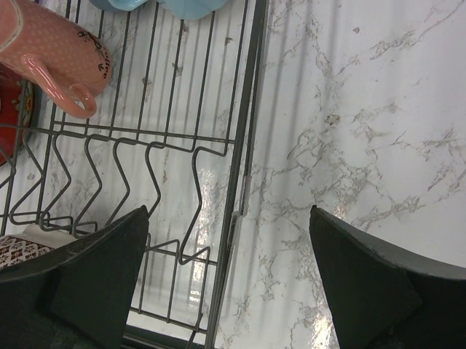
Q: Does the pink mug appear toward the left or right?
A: left
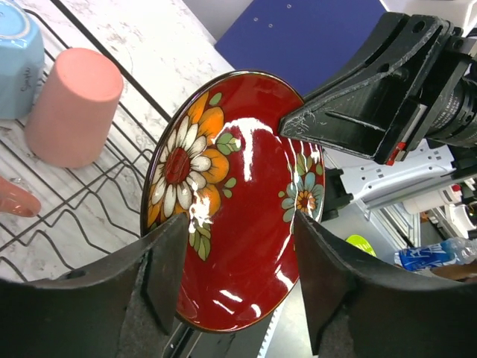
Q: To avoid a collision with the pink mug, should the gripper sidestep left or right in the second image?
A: right
